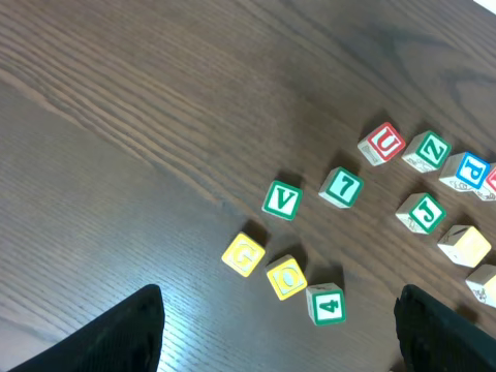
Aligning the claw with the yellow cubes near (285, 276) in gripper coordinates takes 0.8 centimeters right and 13.9 centimeters down.
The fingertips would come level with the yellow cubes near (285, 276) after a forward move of 17.2 centimeters.
